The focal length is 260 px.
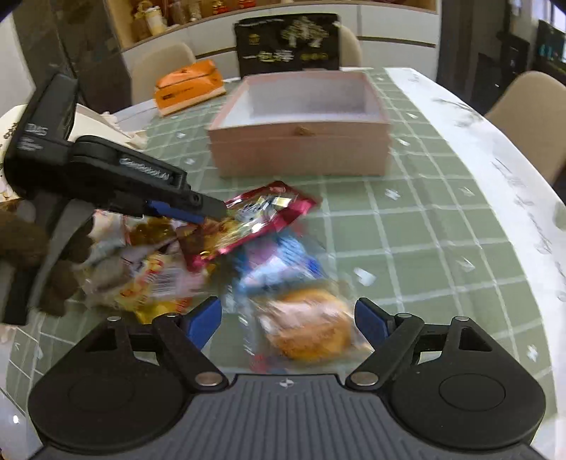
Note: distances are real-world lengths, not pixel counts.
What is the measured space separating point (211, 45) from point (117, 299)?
130.5 centimetres

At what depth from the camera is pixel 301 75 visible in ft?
1.188

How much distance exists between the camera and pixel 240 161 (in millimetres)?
288

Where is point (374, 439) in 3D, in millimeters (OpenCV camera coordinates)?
(16, 37, 36)

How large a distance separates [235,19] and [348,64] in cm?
65.7

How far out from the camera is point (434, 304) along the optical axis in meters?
0.181

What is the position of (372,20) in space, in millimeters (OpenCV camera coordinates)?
(409, -1032, 877)

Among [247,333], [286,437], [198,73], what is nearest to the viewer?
[286,437]

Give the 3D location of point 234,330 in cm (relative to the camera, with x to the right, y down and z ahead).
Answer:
(-3.9, 7.0, 19.0)

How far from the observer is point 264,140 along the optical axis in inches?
10.38

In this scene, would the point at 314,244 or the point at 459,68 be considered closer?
the point at 314,244

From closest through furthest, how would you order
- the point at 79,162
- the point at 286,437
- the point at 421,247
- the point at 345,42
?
the point at 286,437, the point at 79,162, the point at 421,247, the point at 345,42

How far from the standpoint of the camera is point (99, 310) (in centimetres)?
20.9

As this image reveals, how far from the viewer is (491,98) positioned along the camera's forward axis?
133.9 cm

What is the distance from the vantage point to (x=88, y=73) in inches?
40.62

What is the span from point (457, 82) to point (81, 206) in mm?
3184

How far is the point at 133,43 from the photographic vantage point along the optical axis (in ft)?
3.236

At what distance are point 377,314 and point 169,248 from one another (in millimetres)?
170

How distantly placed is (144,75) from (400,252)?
4.584 feet

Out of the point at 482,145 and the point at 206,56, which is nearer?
the point at 482,145

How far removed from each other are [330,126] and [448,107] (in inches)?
12.86

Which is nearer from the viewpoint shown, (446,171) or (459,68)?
(446,171)

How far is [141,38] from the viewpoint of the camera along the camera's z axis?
0.989 meters
